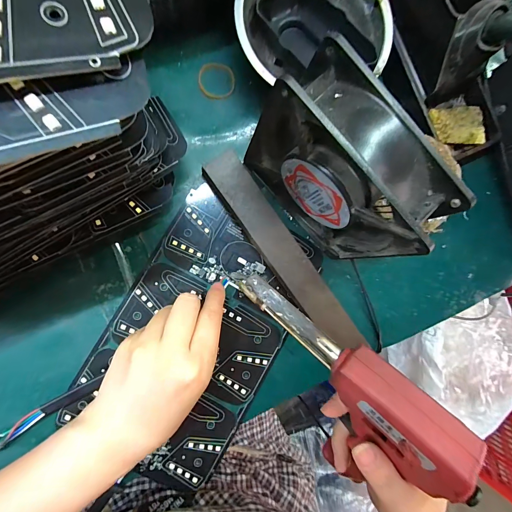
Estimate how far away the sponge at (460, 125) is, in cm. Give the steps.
Edges: (432, 125), (484, 125)
Physical span ≈ 4.7 cm
Span in pixels = 484 - 432 = 52 px
Focal length ≈ 290 px
Depth = focal length * physical span / span in pixels = 290 * 4.7 / 52 = 26.2 cm
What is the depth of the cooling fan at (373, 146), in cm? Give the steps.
Edges: (277, 80), (429, 252)
Physical span ≈ 16.2 cm
Span in pixels = sqrt((429 - 277)^2 + (252 - 80)^2) = 230 px
Depth = focal length * physical span / span in pixels = 290 * 16.2 / 230 = 20.4 cm
